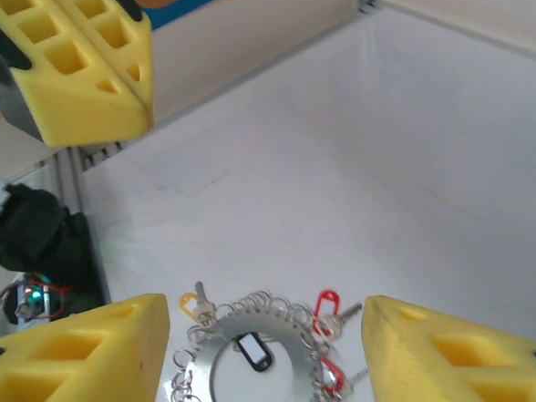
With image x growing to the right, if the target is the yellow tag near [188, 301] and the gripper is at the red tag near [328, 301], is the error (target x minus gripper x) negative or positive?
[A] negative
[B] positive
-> A
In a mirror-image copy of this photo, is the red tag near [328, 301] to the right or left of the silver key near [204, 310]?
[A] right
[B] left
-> B
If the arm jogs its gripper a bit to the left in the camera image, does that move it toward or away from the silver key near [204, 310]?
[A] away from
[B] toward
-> B
